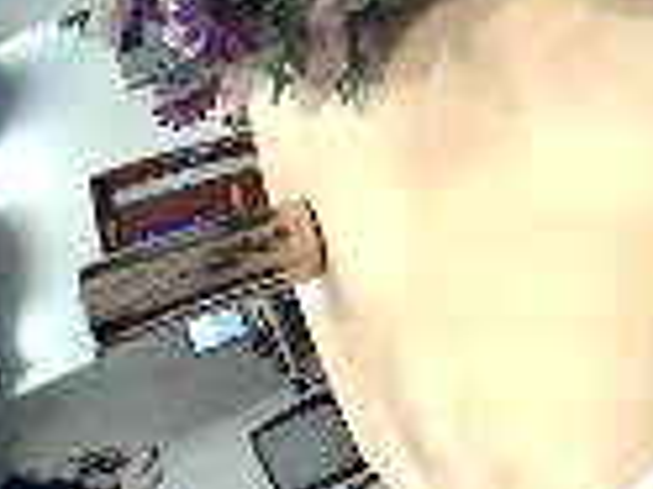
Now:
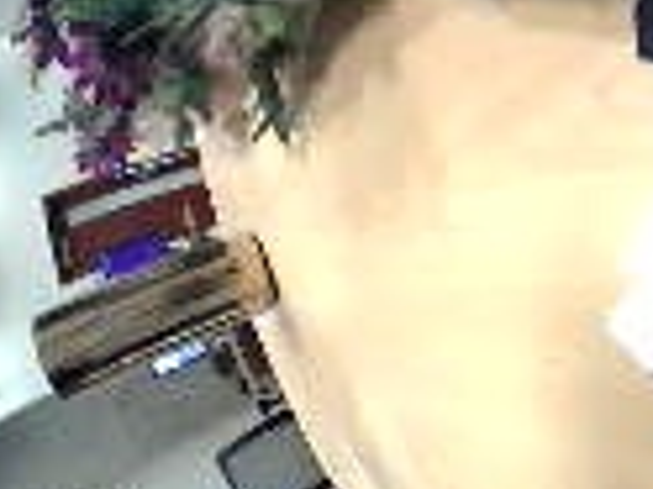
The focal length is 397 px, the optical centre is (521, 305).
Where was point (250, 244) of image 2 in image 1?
[302, 211]
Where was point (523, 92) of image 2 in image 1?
[601, 61]
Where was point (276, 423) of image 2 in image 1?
[312, 405]
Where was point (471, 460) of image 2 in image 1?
[518, 425]
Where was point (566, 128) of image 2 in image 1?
[640, 94]
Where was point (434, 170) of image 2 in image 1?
[507, 136]
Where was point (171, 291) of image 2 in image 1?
[217, 252]
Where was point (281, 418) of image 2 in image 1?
[318, 401]
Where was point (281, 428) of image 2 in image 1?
[317, 411]
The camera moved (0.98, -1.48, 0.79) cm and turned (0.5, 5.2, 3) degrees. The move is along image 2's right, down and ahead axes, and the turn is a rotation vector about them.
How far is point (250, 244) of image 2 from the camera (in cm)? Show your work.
Match in image 1: (302, 211)
Lens distortion: too large to triangulate
Estimated depth ~ 38.8 cm
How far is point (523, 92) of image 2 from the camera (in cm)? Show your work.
Match in image 1: (601, 61)
Lens distortion: too large to triangulate
Estimated depth ~ 10.2 cm
